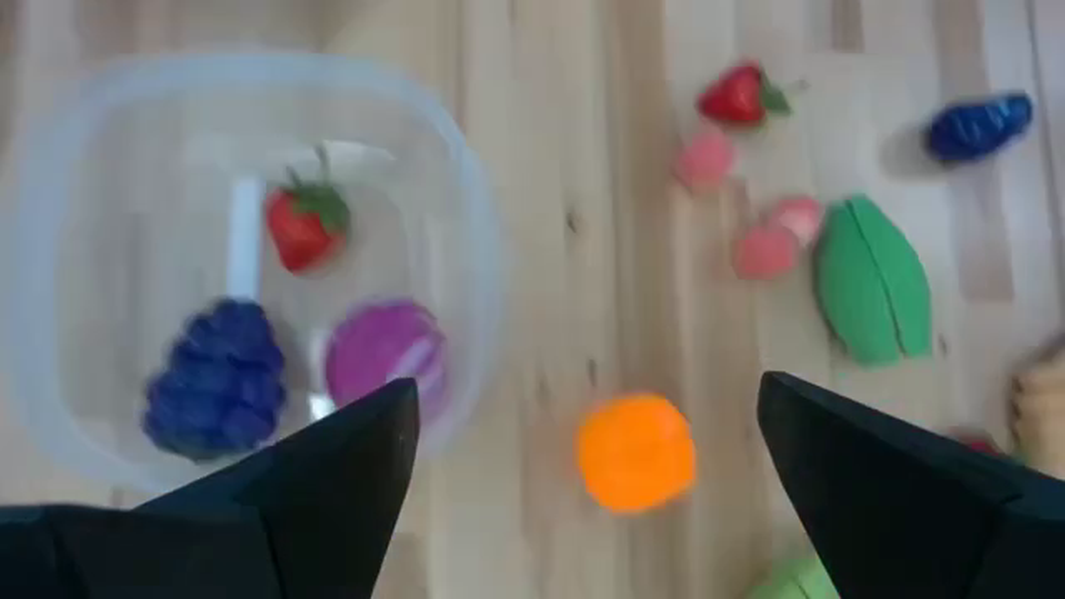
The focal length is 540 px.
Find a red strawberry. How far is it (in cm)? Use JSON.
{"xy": [741, 97], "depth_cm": 27.7}
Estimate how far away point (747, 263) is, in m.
0.282
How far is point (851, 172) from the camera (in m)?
0.315
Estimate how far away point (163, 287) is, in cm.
23.6
